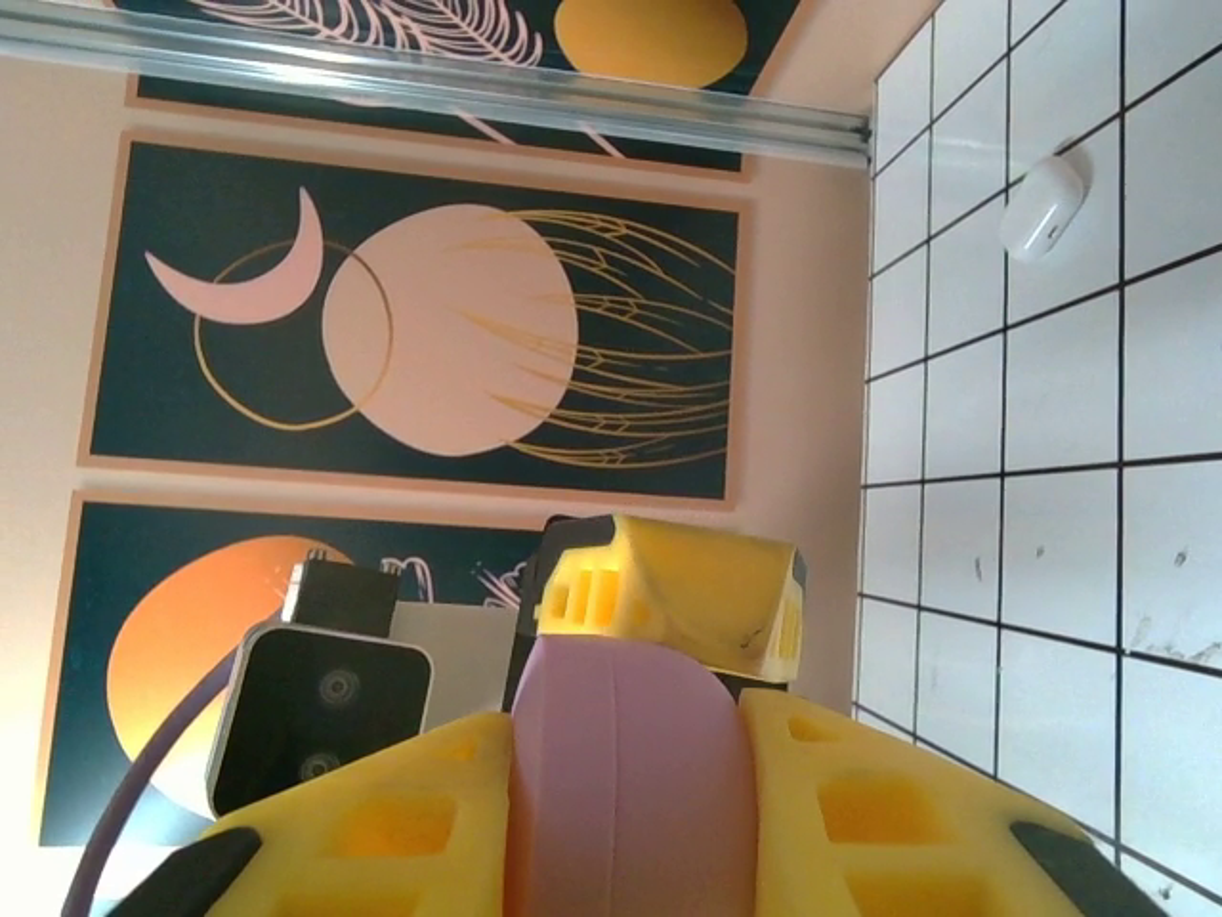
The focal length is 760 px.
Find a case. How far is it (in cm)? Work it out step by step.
Location: (621, 765)
Edges: (514, 776), (753, 776)
Apparent span = 753 − 514 = 239 px
True span ≈ 2.4 cm
Distance = focal length × true span / apparent span = 760 × 2.4 / 239 = 7.6 cm
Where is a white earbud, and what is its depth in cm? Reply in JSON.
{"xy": [1045, 205], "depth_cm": 45.9}
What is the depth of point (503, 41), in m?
0.71
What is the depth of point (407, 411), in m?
0.74
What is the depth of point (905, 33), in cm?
66.8
